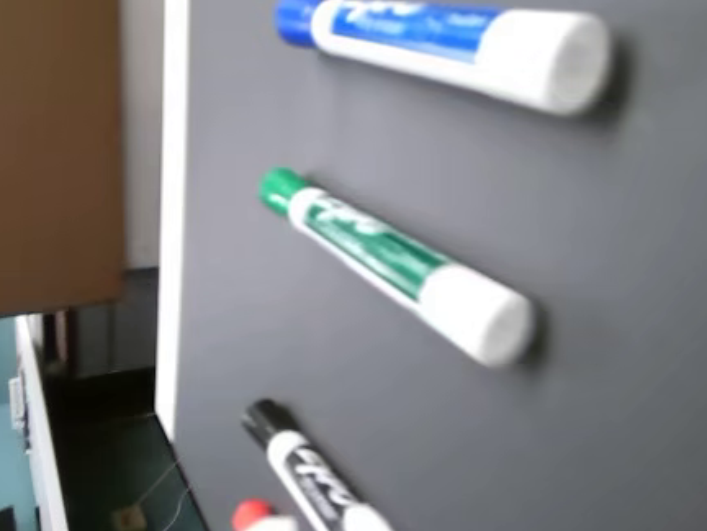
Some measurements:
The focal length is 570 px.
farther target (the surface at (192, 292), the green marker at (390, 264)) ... The surface at (192, 292)
